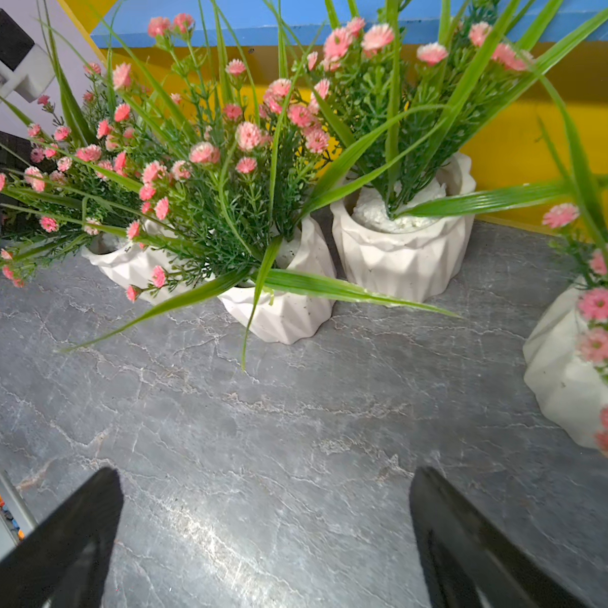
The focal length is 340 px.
Do you need to move left to be aligned with the white flower pot near (x=569, y=387)?

no

The potted plant near (x=467, y=72) — how far ahead of the fingertips along the approach axis, in centimeters?

9.3 cm

Give the distance from the end effector fingertips to the white faceted pot near (x=288, y=317). Use centimeters.

15.1 cm

What's the left-right separation from the fingertips to the potted plant near (x=467, y=72), in centimeters?

right by 7.9 cm

In the wrist-mounted camera's picture, how far above or below the tool's aim does the potted plant near (x=467, y=72) appear, in centimeters?

up by 10.1 cm

